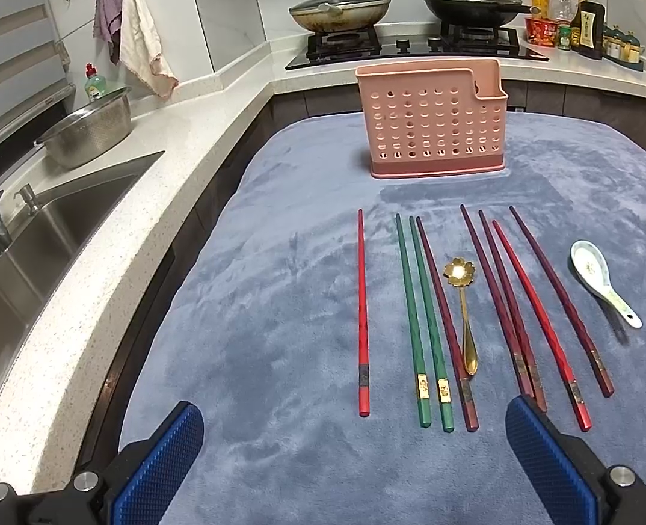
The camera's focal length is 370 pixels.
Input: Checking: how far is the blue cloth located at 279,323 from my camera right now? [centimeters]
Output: 31.6
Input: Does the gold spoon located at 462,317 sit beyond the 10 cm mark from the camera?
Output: Yep.
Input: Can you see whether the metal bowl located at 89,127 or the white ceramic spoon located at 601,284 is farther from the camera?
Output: metal bowl
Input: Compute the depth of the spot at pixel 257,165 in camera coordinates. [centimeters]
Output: 60.6
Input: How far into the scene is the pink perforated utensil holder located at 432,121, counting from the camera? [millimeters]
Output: 418
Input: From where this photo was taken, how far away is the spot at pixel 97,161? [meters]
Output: 0.708
